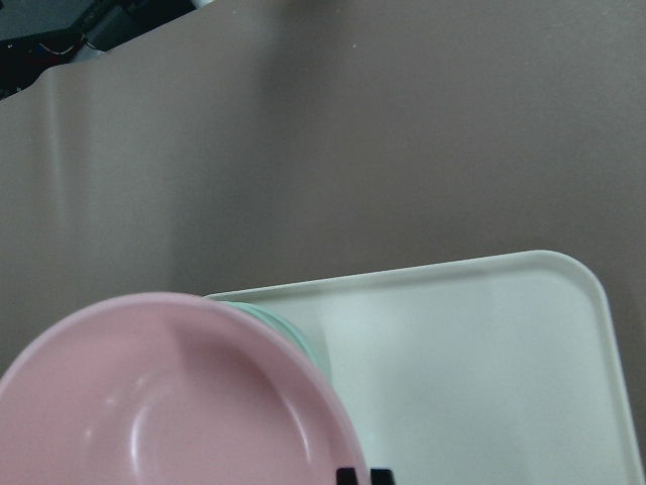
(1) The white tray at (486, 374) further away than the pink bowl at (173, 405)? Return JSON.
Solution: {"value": true}
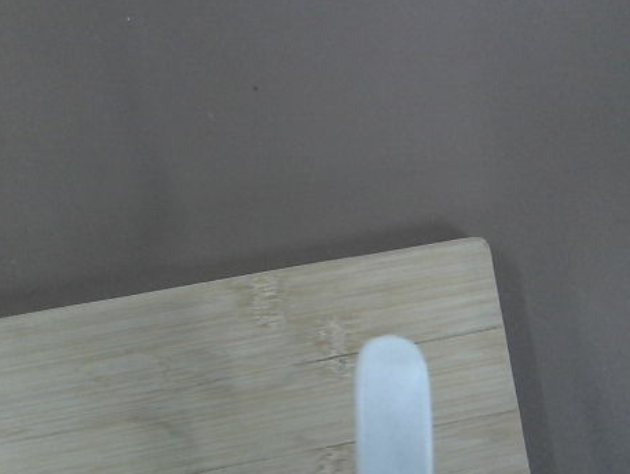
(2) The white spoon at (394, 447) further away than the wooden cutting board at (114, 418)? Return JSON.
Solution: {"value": false}
